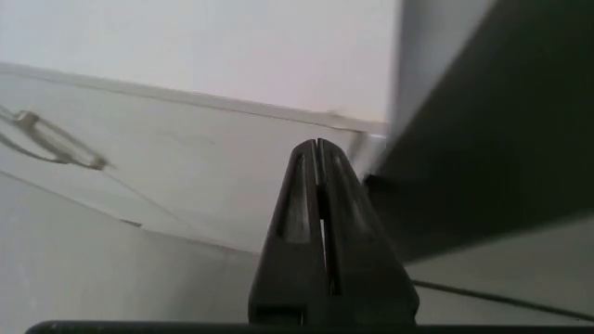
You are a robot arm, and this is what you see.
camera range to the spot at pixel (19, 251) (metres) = 1.02
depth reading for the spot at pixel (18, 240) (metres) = 1.04
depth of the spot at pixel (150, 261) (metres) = 0.98
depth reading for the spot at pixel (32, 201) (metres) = 1.08
